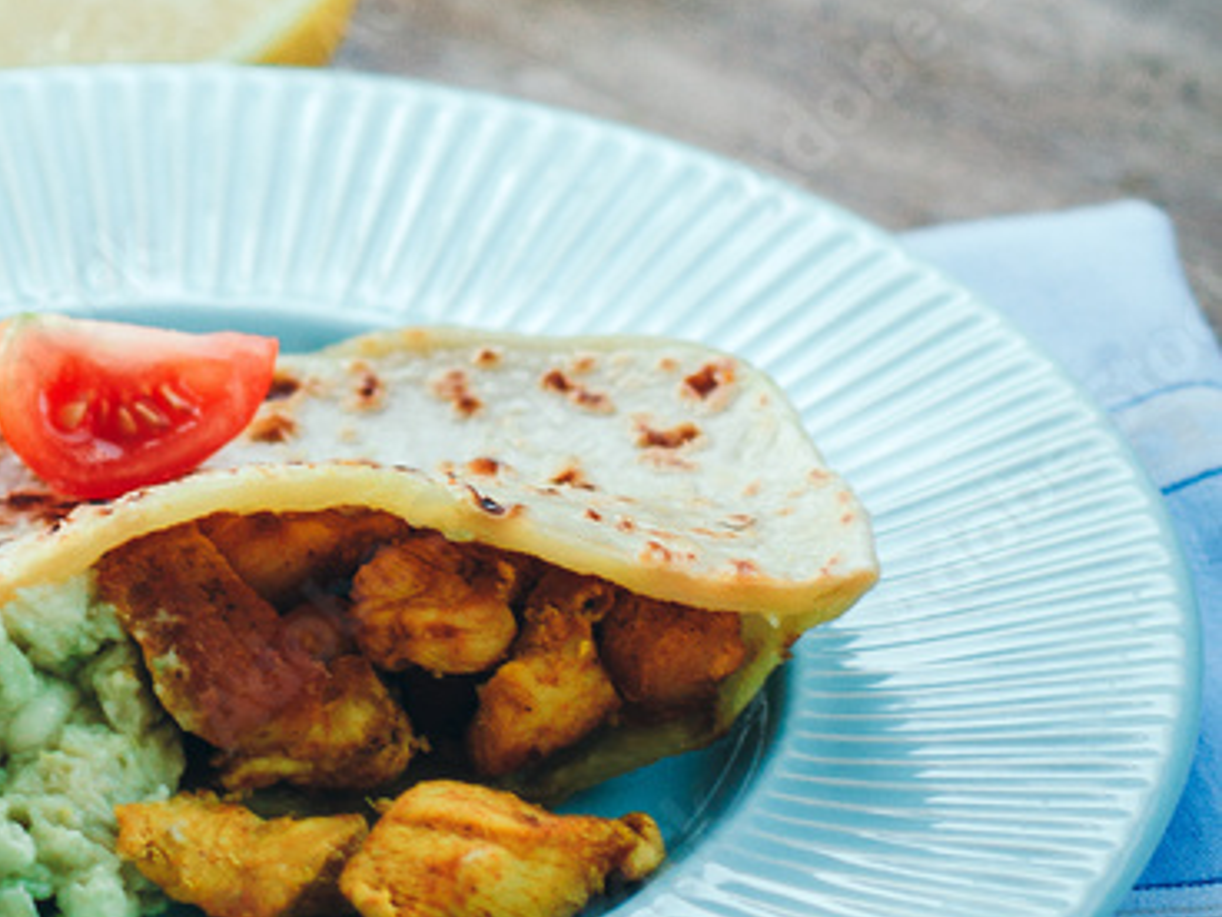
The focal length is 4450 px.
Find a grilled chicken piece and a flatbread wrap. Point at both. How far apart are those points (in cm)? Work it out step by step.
Grilled chicken piece: pixel (486, 868), depth ≈ 53.4 cm
Flatbread wrap: pixel (254, 519), depth ≈ 56.4 cm
Difference in the image plane ≈ 4.7 cm
Depth difference = 56.4 - 53.4 = 3.0 cm
Total distance = √(difference in the image plane² + depth difference²) = √(4.7² + 3.0²) = 5.6 cm
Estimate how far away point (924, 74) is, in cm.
70.8
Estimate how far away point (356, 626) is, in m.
0.56
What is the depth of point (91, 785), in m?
0.55
